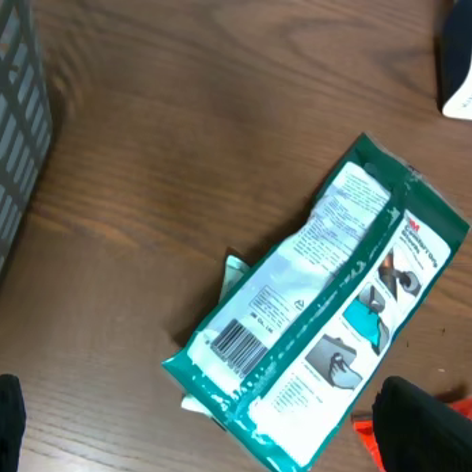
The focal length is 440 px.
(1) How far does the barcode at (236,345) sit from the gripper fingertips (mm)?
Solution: The barcode at (236,345) is 249 mm away.
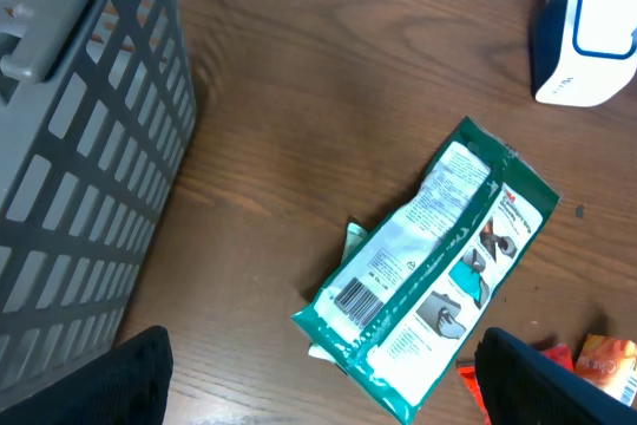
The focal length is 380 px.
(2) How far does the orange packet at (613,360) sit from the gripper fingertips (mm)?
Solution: The orange packet at (613,360) is 383 mm away.
